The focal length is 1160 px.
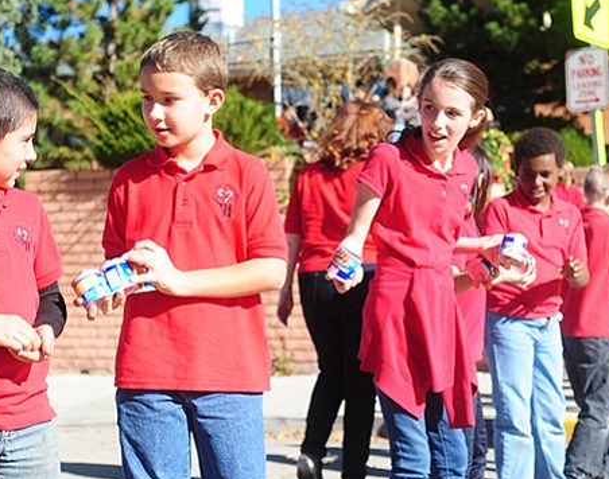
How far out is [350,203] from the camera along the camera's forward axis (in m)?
6.39

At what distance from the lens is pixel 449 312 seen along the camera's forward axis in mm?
4370

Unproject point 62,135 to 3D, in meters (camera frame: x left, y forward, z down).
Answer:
(4.37, 21.24, -1.89)

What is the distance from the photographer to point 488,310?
5457mm

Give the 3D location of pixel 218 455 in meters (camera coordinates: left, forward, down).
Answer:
(0.26, 3.53, 0.66)

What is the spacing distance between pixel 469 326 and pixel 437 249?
65cm

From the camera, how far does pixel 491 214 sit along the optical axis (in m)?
5.46

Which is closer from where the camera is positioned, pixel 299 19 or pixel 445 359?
pixel 445 359

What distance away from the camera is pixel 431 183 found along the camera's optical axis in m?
4.42

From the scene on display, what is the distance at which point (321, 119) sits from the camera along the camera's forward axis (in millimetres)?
14965

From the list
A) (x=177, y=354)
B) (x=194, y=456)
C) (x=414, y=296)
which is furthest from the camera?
(x=194, y=456)

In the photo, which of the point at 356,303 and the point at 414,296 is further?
the point at 356,303

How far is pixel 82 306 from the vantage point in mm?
3363

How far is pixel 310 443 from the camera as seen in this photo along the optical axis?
649 cm

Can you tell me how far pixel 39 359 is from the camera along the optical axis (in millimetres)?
3354

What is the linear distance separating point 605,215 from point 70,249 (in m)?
7.61

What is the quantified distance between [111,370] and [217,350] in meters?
9.33

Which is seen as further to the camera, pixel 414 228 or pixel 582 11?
pixel 582 11

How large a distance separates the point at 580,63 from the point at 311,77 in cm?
738

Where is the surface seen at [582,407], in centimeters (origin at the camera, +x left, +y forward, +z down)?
(-147, 607, 89)

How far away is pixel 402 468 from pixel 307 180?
8.39 ft

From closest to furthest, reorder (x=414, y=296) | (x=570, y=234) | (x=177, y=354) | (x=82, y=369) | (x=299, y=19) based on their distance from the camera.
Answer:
(x=177, y=354), (x=414, y=296), (x=570, y=234), (x=82, y=369), (x=299, y=19)

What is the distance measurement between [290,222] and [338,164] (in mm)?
442
